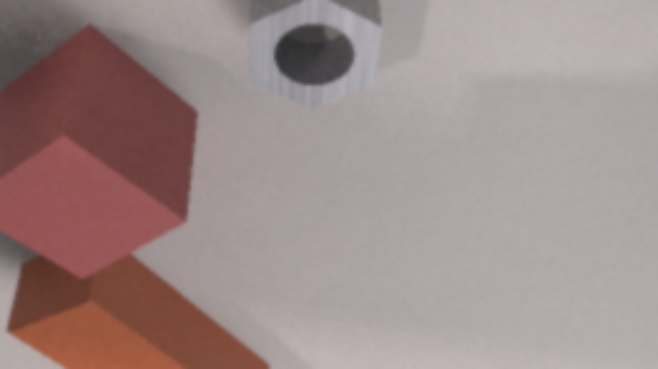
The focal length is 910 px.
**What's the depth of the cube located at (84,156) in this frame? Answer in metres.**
0.174 m

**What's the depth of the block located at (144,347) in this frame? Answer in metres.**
0.246 m

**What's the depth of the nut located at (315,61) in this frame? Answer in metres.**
0.193 m

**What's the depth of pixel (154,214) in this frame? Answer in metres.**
0.188 m

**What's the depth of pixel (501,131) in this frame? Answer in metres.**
0.219 m

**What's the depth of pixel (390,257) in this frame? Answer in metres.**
0.256 m

